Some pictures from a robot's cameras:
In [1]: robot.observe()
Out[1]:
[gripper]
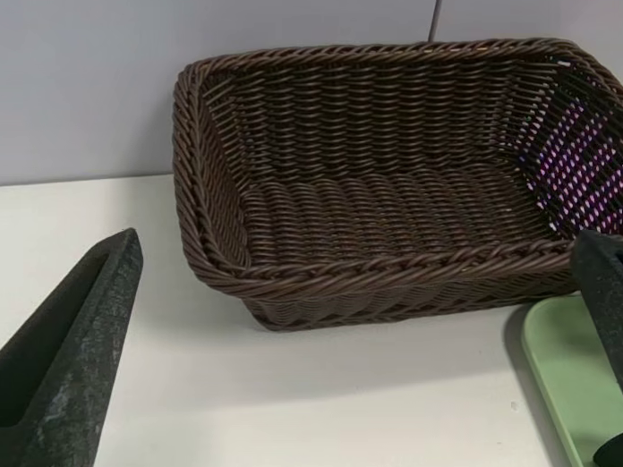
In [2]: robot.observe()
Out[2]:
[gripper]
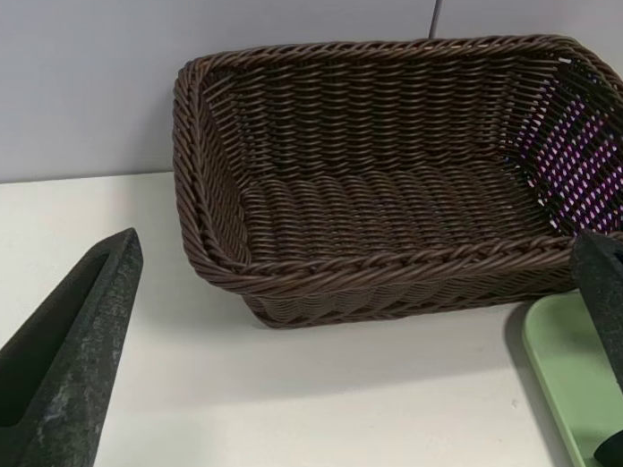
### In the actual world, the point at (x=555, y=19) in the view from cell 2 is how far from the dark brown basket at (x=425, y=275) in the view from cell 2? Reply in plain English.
Taking depth into account, the point at (x=555, y=19) in the view from cell 2 and the dark brown basket at (x=425, y=275) in the view from cell 2 are 250 millimeters apart.

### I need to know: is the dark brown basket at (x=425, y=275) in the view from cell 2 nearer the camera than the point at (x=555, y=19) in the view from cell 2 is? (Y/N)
Y

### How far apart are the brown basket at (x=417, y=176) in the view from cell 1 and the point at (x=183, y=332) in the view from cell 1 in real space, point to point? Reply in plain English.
The distance separating the brown basket at (x=417, y=176) in the view from cell 1 and the point at (x=183, y=332) in the view from cell 1 is roughly 220 millimeters.

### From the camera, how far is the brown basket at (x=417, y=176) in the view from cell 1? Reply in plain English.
The z-distance from the camera to the brown basket at (x=417, y=176) in the view from cell 1 is 465 millimeters.

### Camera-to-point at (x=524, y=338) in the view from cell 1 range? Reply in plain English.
From where the picture was taken, the point at (x=524, y=338) in the view from cell 1 is about 365 millimeters away.

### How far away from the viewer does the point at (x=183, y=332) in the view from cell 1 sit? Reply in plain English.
The depth of the point at (x=183, y=332) in the view from cell 1 is 374 millimeters.

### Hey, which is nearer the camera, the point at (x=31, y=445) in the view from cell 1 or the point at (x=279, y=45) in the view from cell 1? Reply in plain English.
Of the point at (x=31, y=445) in the view from cell 1 and the point at (x=279, y=45) in the view from cell 1, the shallower in depth is the point at (x=31, y=445) in the view from cell 1.

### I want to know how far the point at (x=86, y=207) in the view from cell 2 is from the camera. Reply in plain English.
The point at (x=86, y=207) in the view from cell 2 appears at a camera distance of 444 millimeters.

